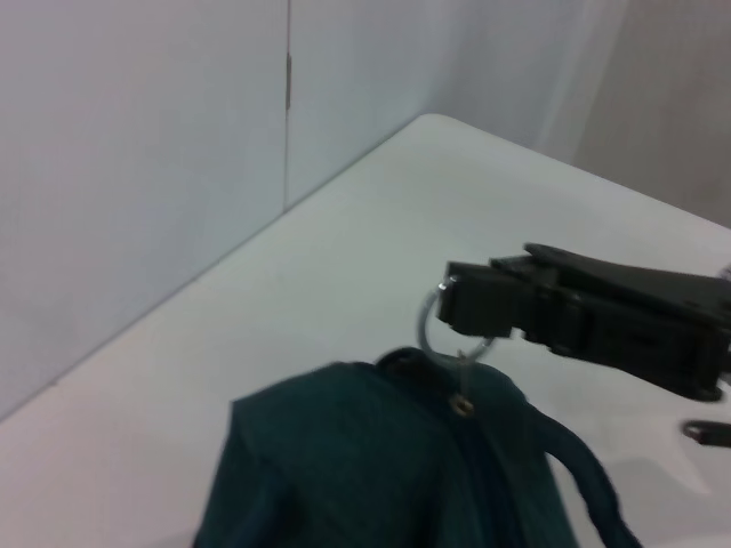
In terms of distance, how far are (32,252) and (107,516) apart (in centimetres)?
15.8

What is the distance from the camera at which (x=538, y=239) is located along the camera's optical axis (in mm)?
643

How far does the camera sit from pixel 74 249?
0.425 m

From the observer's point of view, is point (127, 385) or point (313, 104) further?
point (313, 104)

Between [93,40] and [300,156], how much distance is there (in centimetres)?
25.0

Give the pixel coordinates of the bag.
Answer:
[377,468]

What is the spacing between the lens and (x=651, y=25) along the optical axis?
4.019ft

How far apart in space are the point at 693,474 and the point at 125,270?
0.408 metres

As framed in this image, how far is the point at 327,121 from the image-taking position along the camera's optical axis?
0.603 metres

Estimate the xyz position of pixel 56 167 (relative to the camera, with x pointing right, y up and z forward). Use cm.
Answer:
(-16.5, 6.0, 38.3)

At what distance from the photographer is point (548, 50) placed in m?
1.021

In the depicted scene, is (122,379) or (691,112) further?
(691,112)

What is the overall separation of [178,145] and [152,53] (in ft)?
0.233

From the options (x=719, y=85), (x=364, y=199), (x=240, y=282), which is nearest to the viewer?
(x=240, y=282)

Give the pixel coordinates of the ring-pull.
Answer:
[434,331]

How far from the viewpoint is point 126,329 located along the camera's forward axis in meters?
0.507

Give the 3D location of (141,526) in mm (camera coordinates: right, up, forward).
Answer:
(-126, -144, 405)

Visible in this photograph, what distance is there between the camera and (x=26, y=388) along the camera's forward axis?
1.477ft

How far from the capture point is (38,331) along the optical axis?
0.433 m
